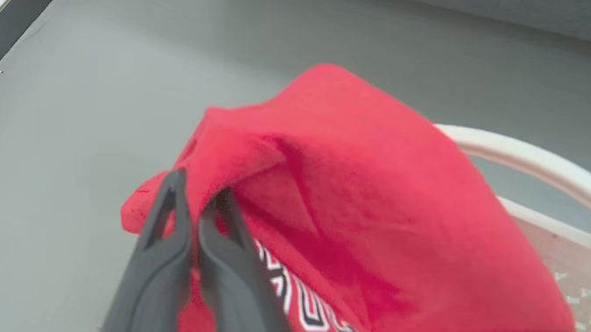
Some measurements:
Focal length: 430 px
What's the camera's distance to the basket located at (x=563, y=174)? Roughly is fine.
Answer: 7 in
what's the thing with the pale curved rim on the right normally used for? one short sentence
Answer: It looks like a basket or bin, normally used for holding or carrying things such as laundry.
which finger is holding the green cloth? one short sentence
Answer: The cloth is red, not green, and it's pinched between both dark gripper fingers.
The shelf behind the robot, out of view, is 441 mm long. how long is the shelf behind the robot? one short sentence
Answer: The shelf behind the robot is 441 mm long.
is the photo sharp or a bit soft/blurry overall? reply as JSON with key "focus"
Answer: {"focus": "a bit soft/blurry"}
